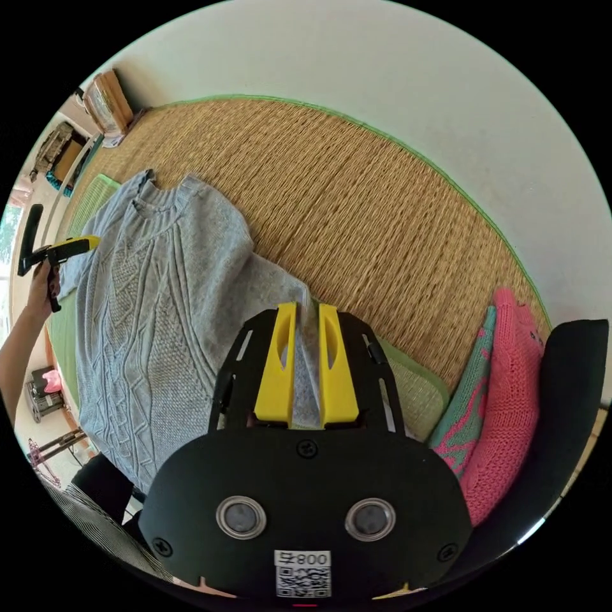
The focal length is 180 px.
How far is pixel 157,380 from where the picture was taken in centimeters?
About 18.2 centimetres
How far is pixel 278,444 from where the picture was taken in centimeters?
About 4.6 centimetres
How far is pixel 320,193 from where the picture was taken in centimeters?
About 17.8 centimetres
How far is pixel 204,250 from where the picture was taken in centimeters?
About 18.0 centimetres
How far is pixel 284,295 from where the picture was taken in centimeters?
About 17.5 centimetres
